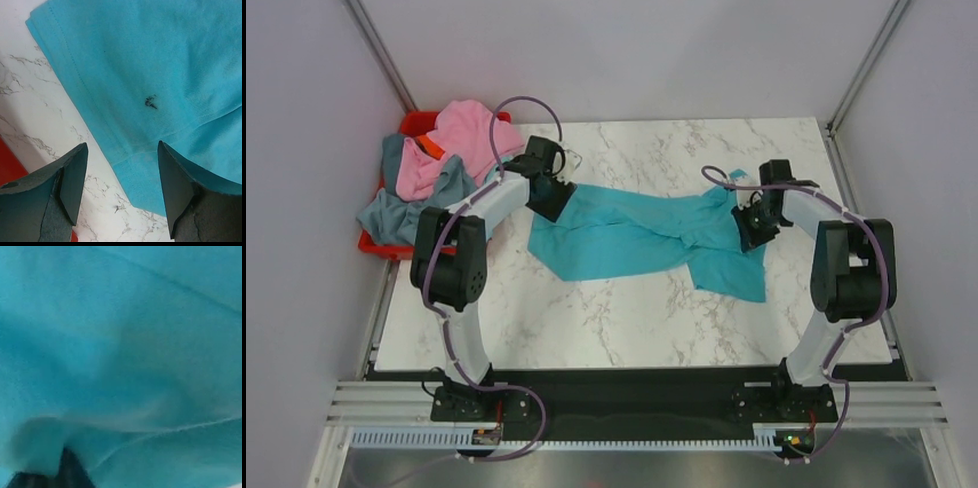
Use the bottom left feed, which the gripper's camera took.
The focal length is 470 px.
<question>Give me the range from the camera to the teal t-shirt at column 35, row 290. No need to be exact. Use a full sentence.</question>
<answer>From the viewpoint of this photo, the teal t-shirt at column 35, row 290 is 11 centimeters away.</answer>
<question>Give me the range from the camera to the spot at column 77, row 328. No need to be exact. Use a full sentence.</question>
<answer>From the viewpoint of this photo, the spot at column 77, row 328 is 11 centimeters away.</answer>
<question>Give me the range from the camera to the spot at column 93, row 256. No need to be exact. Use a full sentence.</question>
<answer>From the viewpoint of this photo, the spot at column 93, row 256 is 11 centimeters away.</answer>
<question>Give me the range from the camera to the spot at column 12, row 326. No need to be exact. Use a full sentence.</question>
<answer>From the viewpoint of this photo, the spot at column 12, row 326 is 12 centimeters away.</answer>
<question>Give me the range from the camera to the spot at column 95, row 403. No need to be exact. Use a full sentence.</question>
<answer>From the viewpoint of this photo, the spot at column 95, row 403 is 12 centimeters away.</answer>
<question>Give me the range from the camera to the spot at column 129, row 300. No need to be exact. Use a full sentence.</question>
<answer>From the viewpoint of this photo, the spot at column 129, row 300 is 11 centimeters away.</answer>
